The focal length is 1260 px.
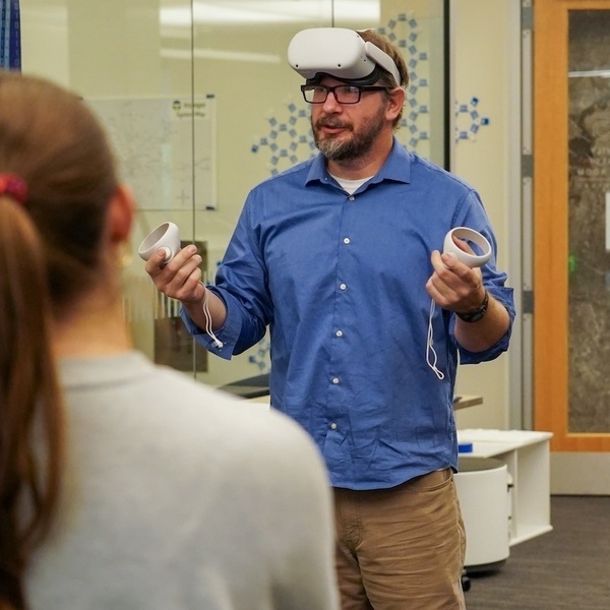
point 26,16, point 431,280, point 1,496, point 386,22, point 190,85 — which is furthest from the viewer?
point 386,22

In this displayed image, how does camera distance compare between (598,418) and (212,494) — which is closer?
(212,494)

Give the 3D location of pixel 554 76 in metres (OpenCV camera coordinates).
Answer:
(1.25, -1.14, 6.28)

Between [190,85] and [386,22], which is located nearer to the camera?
[190,85]

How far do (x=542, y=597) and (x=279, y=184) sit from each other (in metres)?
2.46

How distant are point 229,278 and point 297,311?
7.0 inches

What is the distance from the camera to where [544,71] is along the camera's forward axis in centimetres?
627

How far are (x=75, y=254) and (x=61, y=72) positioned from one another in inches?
96.9

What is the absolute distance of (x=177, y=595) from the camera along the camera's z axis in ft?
3.03

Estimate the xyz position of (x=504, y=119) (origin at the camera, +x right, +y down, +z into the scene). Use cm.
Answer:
(100, -93, 630)

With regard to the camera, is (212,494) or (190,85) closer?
(212,494)

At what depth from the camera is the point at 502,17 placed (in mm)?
6262

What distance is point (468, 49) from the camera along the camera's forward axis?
627 cm

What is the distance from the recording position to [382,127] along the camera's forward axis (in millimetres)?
2584

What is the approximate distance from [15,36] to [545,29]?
12.7 ft

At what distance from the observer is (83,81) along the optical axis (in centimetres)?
339

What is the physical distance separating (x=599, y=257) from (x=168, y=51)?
3230 mm

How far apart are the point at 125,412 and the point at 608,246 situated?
572 centimetres

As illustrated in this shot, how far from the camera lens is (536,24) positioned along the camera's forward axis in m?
6.27

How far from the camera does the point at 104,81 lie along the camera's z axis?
3.47 m

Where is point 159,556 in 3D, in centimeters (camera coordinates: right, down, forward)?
(-11, 18, 92)

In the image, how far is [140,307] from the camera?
50.4 inches

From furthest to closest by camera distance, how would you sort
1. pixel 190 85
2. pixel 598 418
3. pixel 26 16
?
pixel 598 418, pixel 190 85, pixel 26 16
